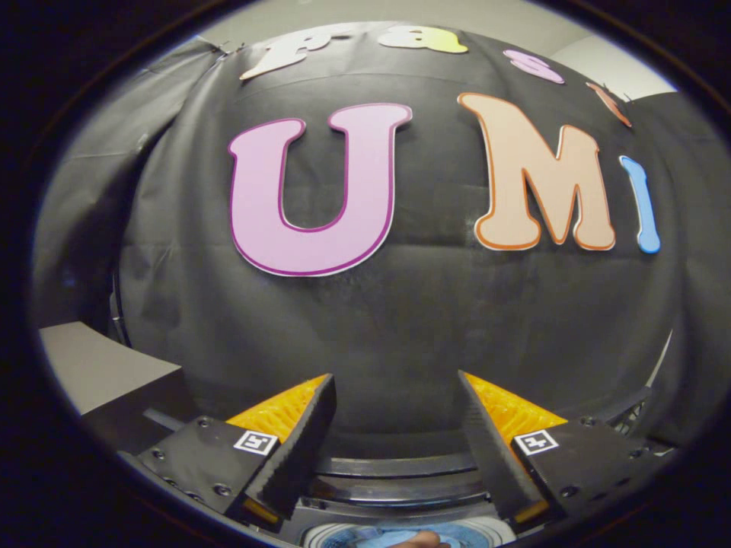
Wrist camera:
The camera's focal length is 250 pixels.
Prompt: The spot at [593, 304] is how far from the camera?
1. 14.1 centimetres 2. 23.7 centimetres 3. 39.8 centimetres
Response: 2

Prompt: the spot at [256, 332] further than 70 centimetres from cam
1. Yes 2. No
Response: 2

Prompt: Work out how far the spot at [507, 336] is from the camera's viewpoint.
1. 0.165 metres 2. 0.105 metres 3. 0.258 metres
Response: 3

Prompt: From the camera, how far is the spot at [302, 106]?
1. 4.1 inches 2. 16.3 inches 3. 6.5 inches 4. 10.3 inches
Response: 4

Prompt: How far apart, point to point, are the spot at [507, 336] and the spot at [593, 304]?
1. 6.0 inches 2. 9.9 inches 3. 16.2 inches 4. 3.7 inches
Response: 1

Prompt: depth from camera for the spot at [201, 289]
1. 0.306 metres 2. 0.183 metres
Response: 1

